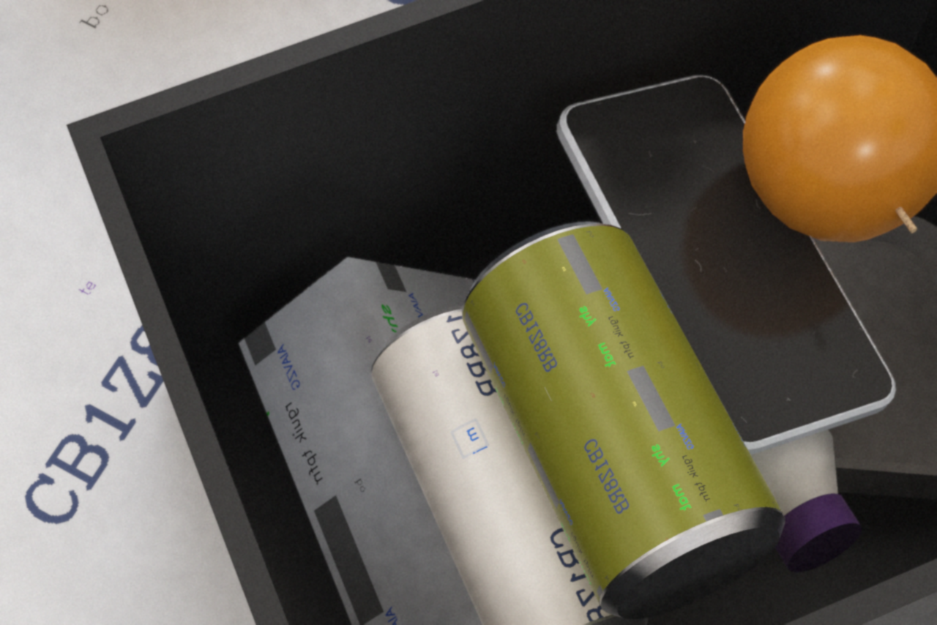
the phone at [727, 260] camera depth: 63.3 cm.
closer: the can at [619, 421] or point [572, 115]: The can at [619, 421].
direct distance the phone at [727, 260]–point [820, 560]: 11.4 cm.
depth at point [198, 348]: 76.8 cm.
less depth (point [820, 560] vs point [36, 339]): Point [820, 560].
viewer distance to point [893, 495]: 69.6 cm.
